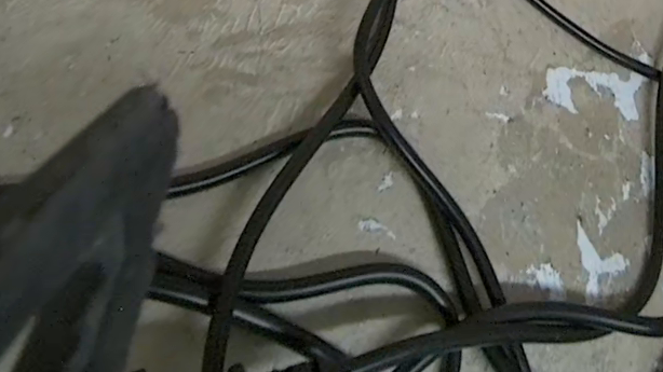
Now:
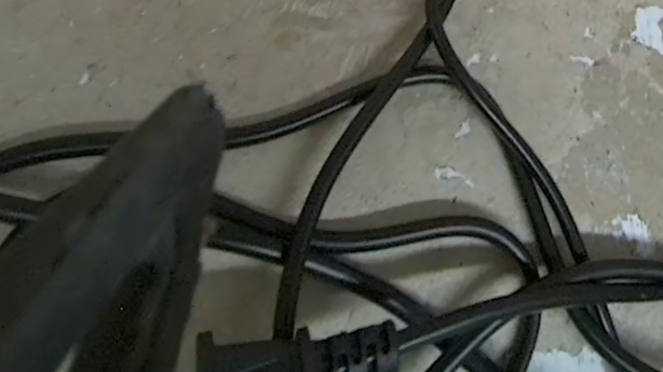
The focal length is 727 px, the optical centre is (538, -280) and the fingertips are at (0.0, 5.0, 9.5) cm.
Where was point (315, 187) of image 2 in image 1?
[243, 236]
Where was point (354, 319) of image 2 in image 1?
[283, 361]
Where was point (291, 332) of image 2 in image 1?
[221, 371]
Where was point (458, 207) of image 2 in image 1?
[381, 257]
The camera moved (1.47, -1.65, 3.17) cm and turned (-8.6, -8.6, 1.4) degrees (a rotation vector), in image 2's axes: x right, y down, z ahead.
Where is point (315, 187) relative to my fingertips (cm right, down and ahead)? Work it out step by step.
In image 1: (243, 236)
Lens distortion: small
Corrected for the turn = (243, 236) rotated by (8.6, 8.6, -1.4) degrees = (392, 74)
Shift in y = 74 − 187 = -113 px
Pixels from centre = 74 − (-280) = 354 px
Depth = (focal length × move down − pixels from centre × move ahead) ÷ shift = (727 × (-1.65) − 354 × 3.17) ÷ (-113) = (-1199.55 − 1122.18) ÷ (-113) = -2321.73 ÷ (-113) = 20.5 cm
Right of the camera ≈ -6.3 cm
Down from the camera ≈ 12.4 cm
Offset = (right, down, depth) − fingertips = (-6.3, 12.4, 20.5) − (0.0, 5.0, 9.5) = (-6.3, 7.4, 11.0) cm
Is that point where the fingertips would close? no
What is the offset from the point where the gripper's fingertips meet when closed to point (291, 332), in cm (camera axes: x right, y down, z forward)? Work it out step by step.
In image 1: (221, 371)
Lens distortion: small
Corrected for the turn = (221, 371) rotated by (8.6, 8.6, -1.4) degrees = (382, 178)
Shift in y = 178 − 332 = -154 px
Pixels from centre = 178 − (-280) = 458 px
Depth = (focal length × move down − pixels from centre × move ahead) ÷ shift = (727 × (-1.65) − 458 × 3.17) ÷ (-154) = (-1199.55 − 1451.86) ÷ (-154) = -2651.41 ÷ (-154) = 17.2 cm
Right of the camera ≈ -5.9 cm
Down from the camera ≈ 13.6 cm
Offset = (right, down, depth) − fingertips = (-5.9, 13.6, 17.2) − (0.0, 5.0, 9.5) = (-5.9, 8.6, 7.7) cm
Is that point where the fingertips would close? no
